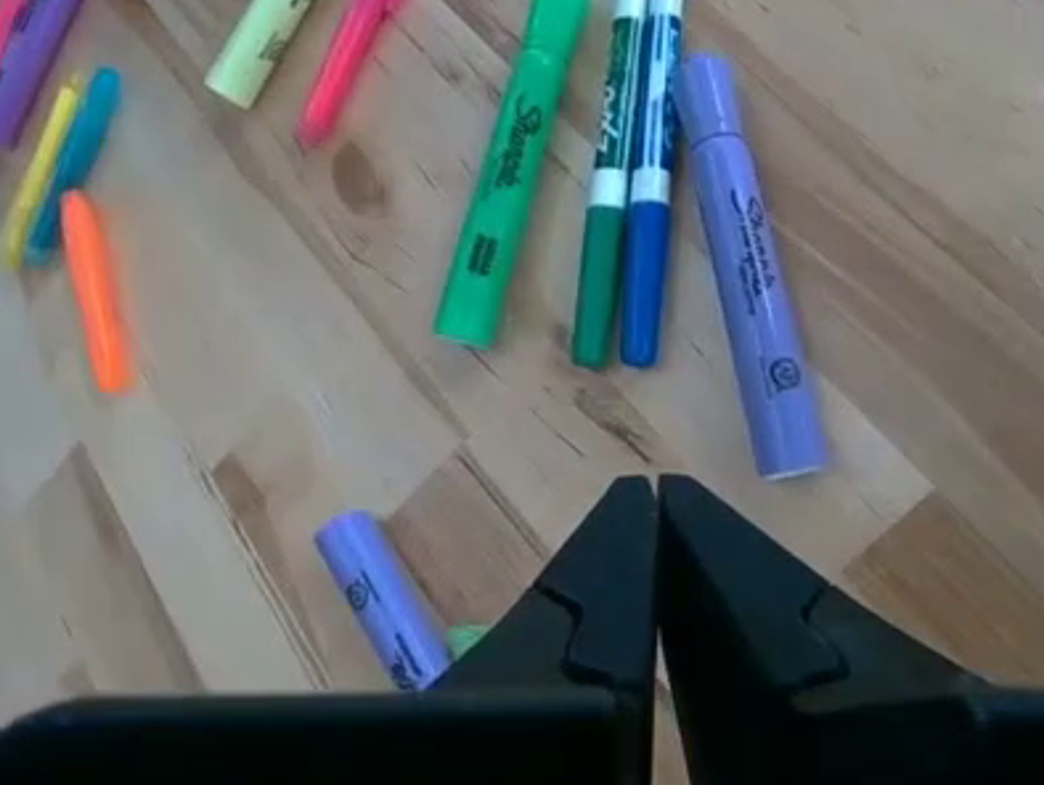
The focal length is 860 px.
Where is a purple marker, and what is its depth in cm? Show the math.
Position in the image: (780, 396)
Edge pixels: (693, 56), (797, 473)
Size in pixels = √((797 − 693)² + (473 − 56)²) = 430 px
Real size ≈ 11.8 cm
Distance from the camera = focal length × real size / size in pixels = 860 × 11.8 / 430 = 23.6 cm
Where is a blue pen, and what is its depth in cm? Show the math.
Position in the image: (83, 139)
Edge pixels: (32, 263), (114, 70)
Size in pixels = √((114 − 32)² + (263 − 70)²) = 210 px
Real size ≈ 8.8 cm
Distance from the camera = focal length × real size / size in pixels = 860 × 8.8 / 210 = 36.0 cm
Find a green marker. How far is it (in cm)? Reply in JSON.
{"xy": [491, 240], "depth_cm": 25.6}
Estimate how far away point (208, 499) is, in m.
0.30
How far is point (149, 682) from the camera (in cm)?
30.0
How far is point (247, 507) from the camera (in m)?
0.29
